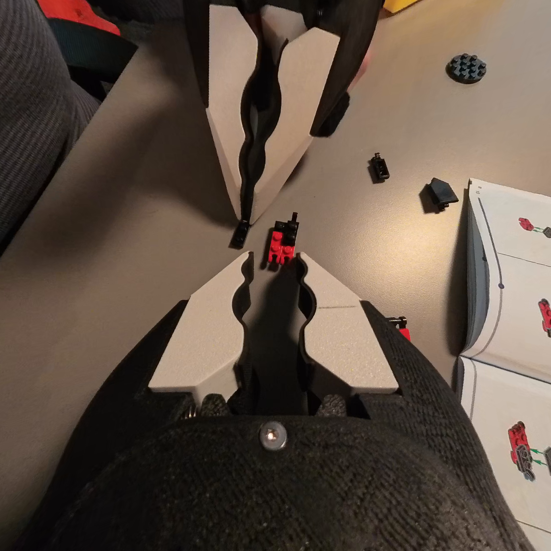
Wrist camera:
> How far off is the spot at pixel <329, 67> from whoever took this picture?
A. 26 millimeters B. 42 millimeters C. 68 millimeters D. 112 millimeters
D. 112 millimeters
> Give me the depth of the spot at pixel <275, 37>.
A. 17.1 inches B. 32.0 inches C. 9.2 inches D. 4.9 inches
D. 4.9 inches
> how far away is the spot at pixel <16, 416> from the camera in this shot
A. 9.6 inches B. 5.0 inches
B. 5.0 inches
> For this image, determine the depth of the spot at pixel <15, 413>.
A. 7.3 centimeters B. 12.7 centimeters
B. 12.7 centimeters
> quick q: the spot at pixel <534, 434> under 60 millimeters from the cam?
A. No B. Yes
A. No
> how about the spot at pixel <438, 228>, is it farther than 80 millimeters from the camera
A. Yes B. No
A. Yes
